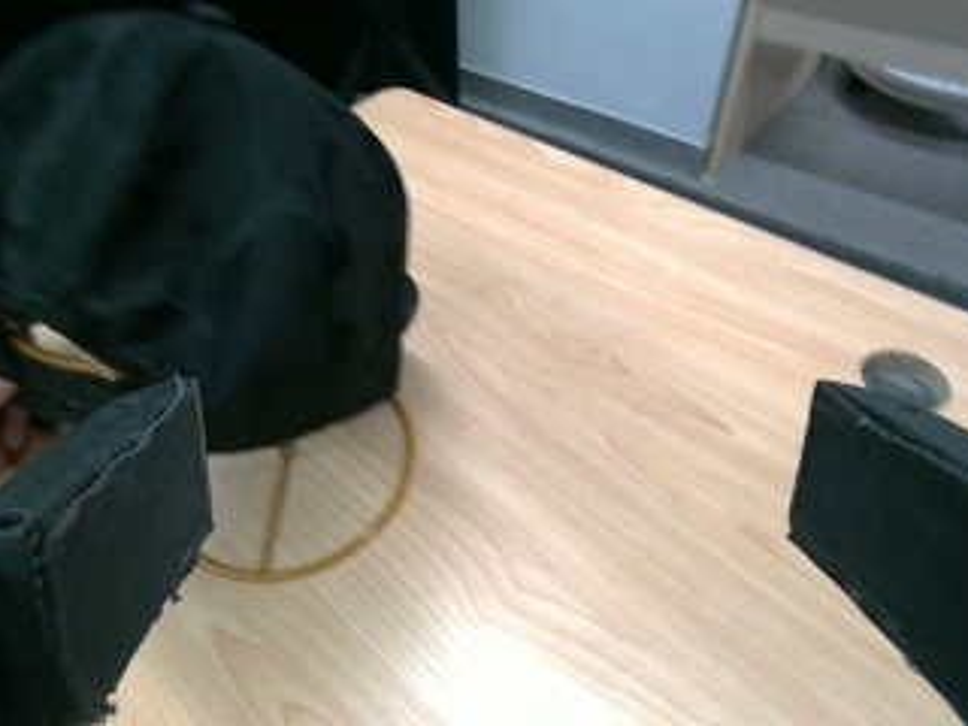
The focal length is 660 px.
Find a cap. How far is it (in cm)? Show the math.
Position in the image: (164, 213)
Endpoints: (130, 373), (249, 39)
Span in the image = sqrt((249 - 130)^2 + (373 - 39)^2) = 355 px
Actual span: about 12.0 cm
Depth = focal length * actual span / span in the image = 660 * 12.0 / 355 = 22.3 cm
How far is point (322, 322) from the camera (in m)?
0.231
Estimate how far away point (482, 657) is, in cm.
32.4
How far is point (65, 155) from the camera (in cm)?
20.1
